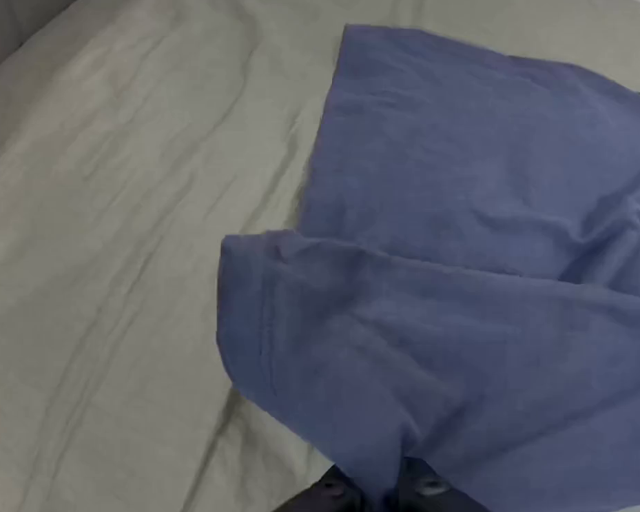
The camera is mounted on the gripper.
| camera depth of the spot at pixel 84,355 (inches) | 7.0 |
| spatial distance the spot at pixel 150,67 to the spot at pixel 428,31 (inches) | 10.8 |
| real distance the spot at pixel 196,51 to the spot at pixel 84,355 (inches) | 11.5 |
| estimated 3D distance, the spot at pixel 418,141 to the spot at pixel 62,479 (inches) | 11.1 |
